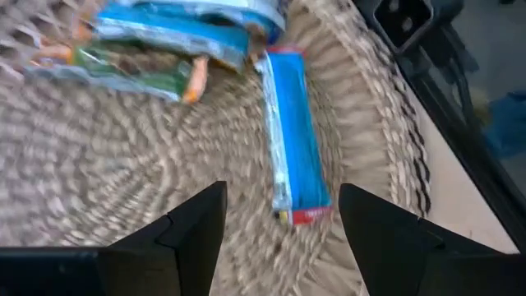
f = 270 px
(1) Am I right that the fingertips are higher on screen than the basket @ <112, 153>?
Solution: No.
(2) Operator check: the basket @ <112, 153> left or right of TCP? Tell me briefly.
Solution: left
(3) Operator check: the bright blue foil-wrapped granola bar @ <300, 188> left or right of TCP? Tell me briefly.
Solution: right
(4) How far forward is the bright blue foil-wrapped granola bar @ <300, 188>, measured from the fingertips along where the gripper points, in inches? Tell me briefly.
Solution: 2.2 inches ahead.
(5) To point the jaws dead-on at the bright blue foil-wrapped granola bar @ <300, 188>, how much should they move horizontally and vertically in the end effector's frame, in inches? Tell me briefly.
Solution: Move 0.5 inches right and 1.0 inches down.
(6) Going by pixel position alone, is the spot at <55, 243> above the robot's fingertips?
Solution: No.
